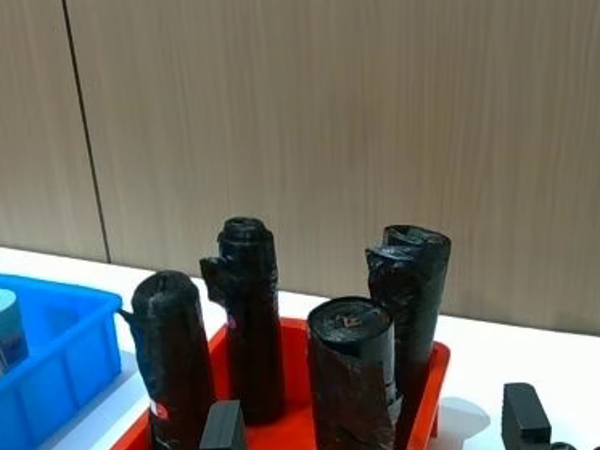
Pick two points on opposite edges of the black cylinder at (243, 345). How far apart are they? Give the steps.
Physical span ≈ 16.0 cm
Endpoints: (235, 217), (248, 423)
Span in the image = √((248 - 235)² + (423 - 217)²) = 206 px
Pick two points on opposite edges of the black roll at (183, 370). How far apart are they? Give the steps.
Physical span ≈ 3.8 cm
Endpoints: (143, 378), (209, 366)
Span in the image = √((209 - 143)² + (378 - 366)²) = 67 px
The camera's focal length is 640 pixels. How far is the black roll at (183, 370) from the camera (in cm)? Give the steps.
Depth = focal length × physical span / span in the image = 640 × 3.8 / 67 = 36.3 cm
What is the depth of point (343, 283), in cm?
67.4
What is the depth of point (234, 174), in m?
0.665
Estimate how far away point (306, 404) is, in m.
0.510
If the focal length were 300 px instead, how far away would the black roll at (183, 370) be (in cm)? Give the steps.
Depth = focal length × physical span / span in the image = 300 × 3.8 / 67 = 17.0 cm
